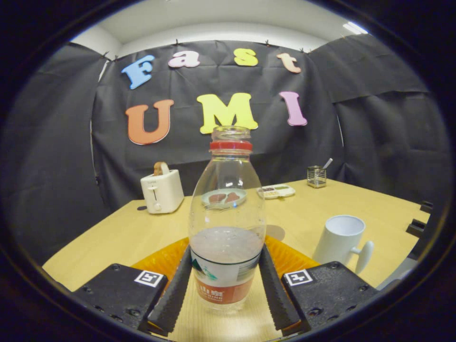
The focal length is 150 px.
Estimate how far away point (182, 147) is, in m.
0.82
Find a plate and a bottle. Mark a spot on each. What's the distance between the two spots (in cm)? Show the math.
Plate: pixel (221, 204), depth: about 9.5 cm
Bottle: pixel (227, 227), depth: about 9.3 cm
Gap across the image: about 1.7 cm
Depth gap = 9.5 - 9.3 = 0.2 cm
Total distance = sqrt(gap across the image^2 + depth gap^2) = sqrt(1.7^2 + 0.2^2) = 1.7 cm
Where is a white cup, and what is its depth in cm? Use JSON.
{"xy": [344, 228], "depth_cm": 17.8}
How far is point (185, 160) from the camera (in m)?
0.82
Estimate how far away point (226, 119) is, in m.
0.85
